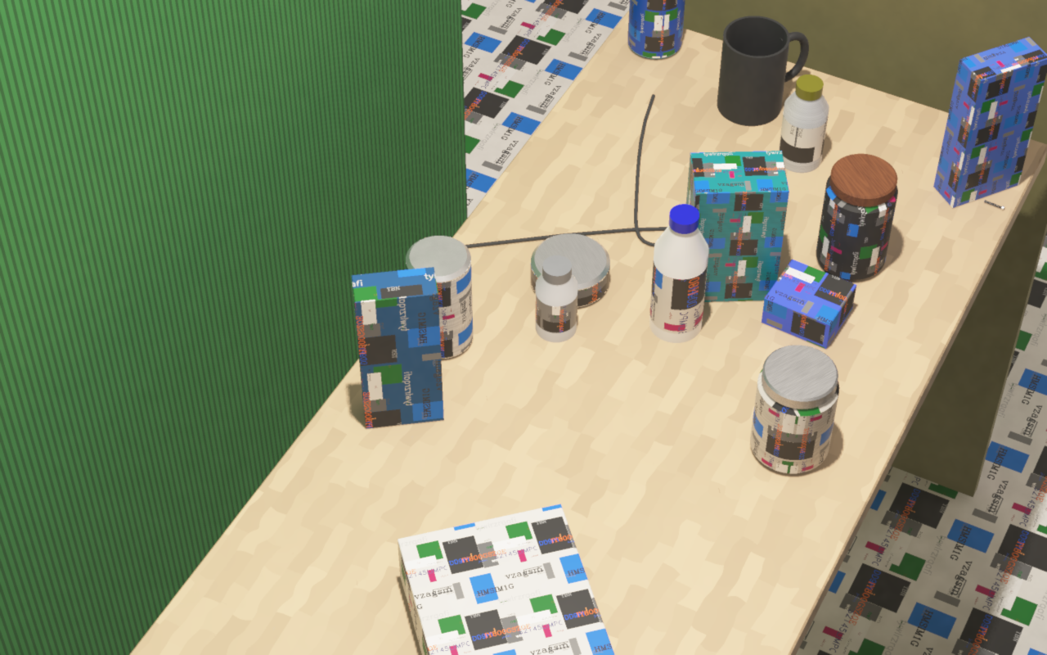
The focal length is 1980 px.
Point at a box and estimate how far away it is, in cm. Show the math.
Pixel: (399, 346)
Opposite edges: (358, 351), (440, 344)
Size in the image = sqrt((440 - 358)^2 + (351 - 344)^2) = 82 px
Physical size: about 8.0 cm
Distance from the camera = focal length * physical size / size in the image = 1980 * 8.0 / 82 = 193.2 cm
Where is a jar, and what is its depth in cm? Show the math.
Pixel: (794, 408)
Opposite edges: (786, 473), (803, 345)
Size in the image = sqrt((803 - 786)^2 + (473 - 345)^2) = 129 px
Physical size: about 12.9 cm
Distance from the camera = focal length * physical size / size in the image = 1980 * 12.9 / 129 = 198.0 cm
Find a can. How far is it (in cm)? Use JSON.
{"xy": [581, 260], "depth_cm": 211.3}
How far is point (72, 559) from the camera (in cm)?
217.2
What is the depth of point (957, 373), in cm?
273.5
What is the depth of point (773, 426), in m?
1.914
